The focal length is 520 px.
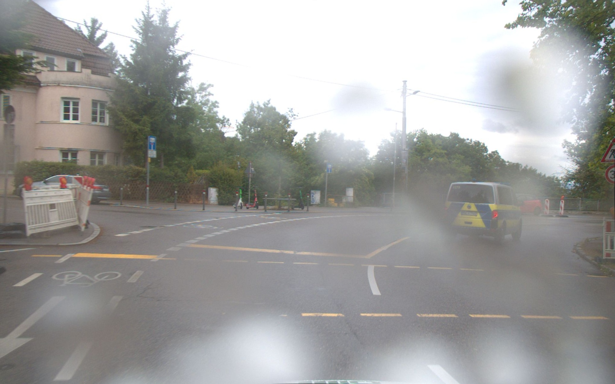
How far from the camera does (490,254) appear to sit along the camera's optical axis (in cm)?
1414

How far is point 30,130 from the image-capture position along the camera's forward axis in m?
31.9

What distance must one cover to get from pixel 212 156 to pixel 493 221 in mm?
36065

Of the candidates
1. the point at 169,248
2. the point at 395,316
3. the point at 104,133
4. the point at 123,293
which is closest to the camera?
the point at 395,316

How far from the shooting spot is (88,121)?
32805 millimetres

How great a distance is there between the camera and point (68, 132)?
32381mm

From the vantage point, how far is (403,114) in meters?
40.6

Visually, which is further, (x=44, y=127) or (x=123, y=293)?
(x=44, y=127)

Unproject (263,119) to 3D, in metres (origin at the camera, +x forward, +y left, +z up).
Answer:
(51.24, 4.90, 6.59)

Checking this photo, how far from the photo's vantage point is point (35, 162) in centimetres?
3186

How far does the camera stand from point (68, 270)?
340 inches

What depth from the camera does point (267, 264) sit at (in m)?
10.1

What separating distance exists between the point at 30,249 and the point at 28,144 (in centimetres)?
2521

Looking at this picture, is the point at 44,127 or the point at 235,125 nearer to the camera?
the point at 44,127

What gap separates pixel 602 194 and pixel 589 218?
11569 millimetres

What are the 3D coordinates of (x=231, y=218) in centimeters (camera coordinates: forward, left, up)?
(2060, 323, -112)

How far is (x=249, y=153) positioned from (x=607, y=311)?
45.9 meters

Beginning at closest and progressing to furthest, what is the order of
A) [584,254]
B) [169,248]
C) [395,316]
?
[395,316] < [169,248] < [584,254]

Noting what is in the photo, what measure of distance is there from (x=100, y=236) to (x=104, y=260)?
140 inches

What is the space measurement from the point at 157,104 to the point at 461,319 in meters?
29.7

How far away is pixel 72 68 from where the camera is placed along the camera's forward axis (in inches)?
1507

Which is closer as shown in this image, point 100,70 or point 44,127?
point 44,127

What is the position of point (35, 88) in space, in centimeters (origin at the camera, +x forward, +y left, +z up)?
(3178, 1705, 588)
